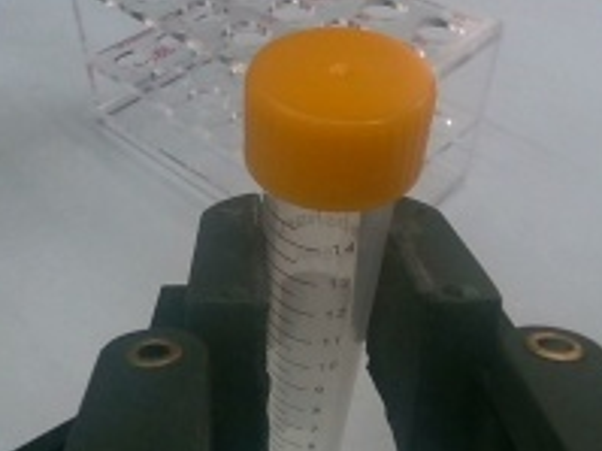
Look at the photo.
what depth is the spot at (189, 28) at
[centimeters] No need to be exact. Close to 24cm.
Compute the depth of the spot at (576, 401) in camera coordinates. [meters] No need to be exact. The depth is 0.07m.
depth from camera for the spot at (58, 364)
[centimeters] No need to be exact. Around 22cm.
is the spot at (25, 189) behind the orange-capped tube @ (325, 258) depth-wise yep
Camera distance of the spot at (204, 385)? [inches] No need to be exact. About 3in from the camera.
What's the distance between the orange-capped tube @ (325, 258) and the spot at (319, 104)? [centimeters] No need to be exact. Roughly 2cm in a straight line.
